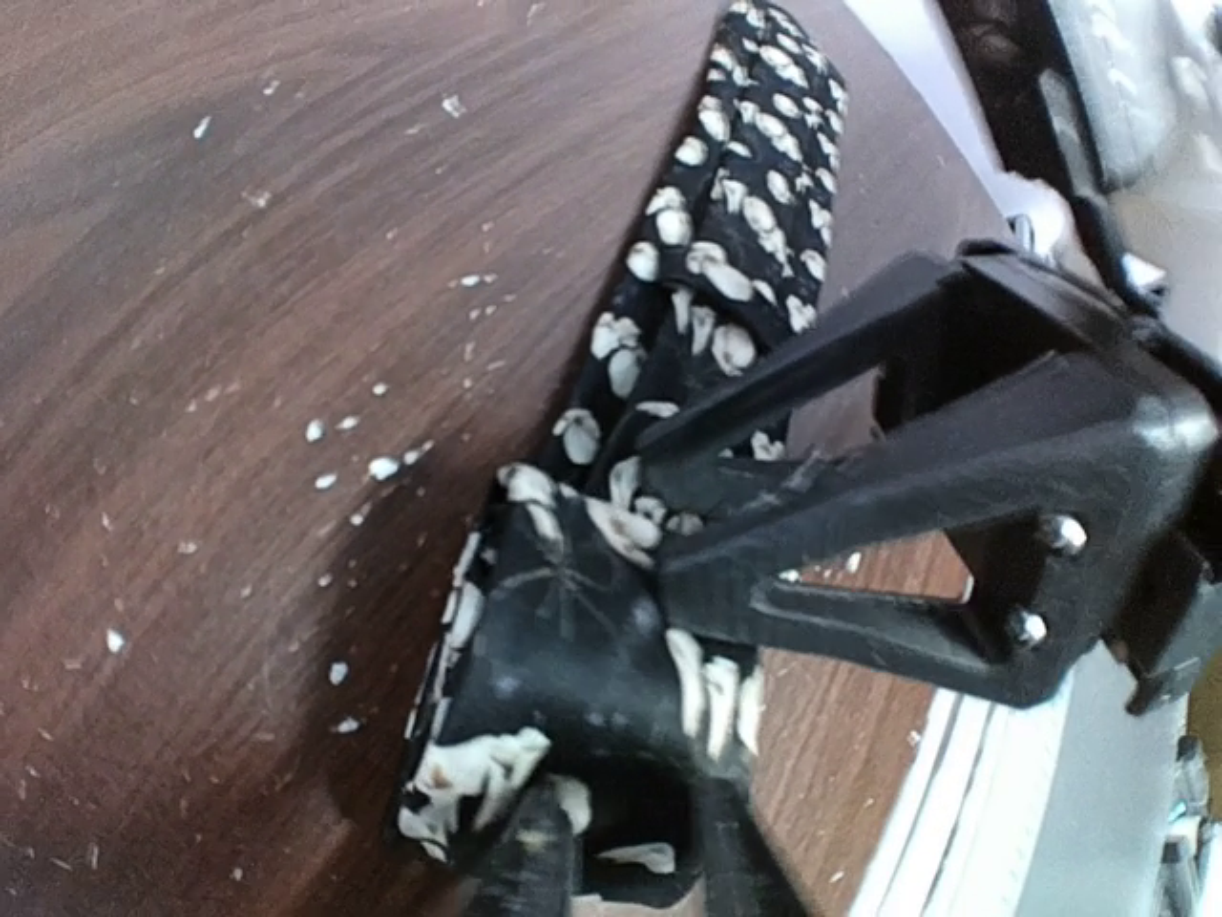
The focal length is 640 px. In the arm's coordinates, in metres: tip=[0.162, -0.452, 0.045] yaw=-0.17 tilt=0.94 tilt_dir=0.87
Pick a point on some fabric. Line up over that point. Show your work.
Fabric: pixel (562, 682)
Spot straight below the gripper: (634, 805)
Gap right in the image ~ -0.016 m
Gap up in the image ~ 0.020 m
Image right, in the arm's axes = (cos(yaw), sin(yaw)) = (cos(-0.17), sin(-0.17)) = (0.986, -0.169)
Image up, in the arm's axes = (-sin(yaw), cos(yaw)) = (0.169, 0.986)
Move = gap right * image right + gap up * image up = -0.016 * (0.986, -0.169) + 0.020 * (0.169, 0.986) = (-0.012, 0.022) m
Goal = tip + move = (0.162, -0.452) + (-0.012, 0.022) = (0.150, -0.430) m
Distance to move = sqrt((-0.012)**2 + 0.022**2) = 0.025 m
Already lined up (within 0.02 m)? 0.025 >= 0.02, so no
